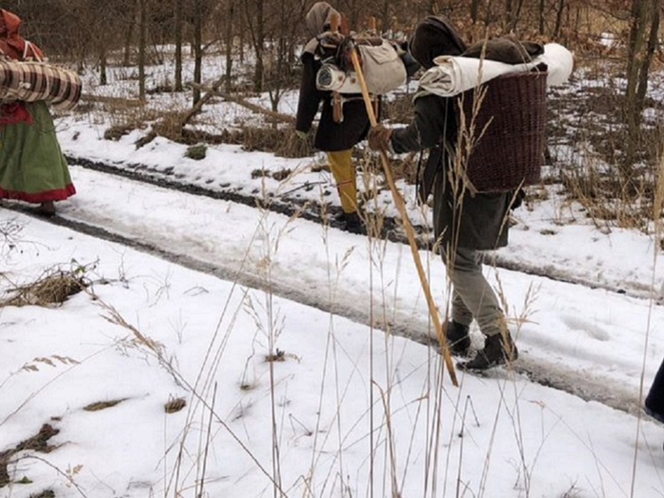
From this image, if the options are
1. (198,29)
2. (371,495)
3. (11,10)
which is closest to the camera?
(371,495)

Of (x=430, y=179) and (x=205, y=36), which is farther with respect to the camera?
(x=205, y=36)

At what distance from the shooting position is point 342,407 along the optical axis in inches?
135

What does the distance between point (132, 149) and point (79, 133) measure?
1.48 m

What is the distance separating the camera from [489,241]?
3.70 m

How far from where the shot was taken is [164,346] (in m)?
3.99

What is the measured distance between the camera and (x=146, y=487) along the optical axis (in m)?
2.85

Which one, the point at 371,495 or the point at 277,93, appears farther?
the point at 277,93

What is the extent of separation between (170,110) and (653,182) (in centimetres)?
680

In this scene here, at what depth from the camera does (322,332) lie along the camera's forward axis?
438cm

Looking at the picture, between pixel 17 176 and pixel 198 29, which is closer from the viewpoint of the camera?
pixel 17 176

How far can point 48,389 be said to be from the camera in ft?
11.6

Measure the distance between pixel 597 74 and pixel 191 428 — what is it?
842 centimetres

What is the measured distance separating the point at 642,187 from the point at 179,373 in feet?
15.1

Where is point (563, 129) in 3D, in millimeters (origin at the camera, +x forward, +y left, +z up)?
(8940, -2782, 1444)

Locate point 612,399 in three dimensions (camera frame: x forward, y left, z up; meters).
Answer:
(3.68, -1.39, -0.75)

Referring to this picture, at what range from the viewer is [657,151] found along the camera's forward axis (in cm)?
615

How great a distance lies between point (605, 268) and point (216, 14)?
372 inches

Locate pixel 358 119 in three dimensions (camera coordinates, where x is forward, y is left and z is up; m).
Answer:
(6.53, -0.23, 1.11)

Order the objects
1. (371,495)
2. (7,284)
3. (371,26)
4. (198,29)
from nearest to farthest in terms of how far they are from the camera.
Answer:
(371,495), (7,284), (371,26), (198,29)

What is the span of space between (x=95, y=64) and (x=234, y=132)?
8.53 m

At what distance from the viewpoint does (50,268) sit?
512 cm

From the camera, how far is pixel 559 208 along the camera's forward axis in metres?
6.77
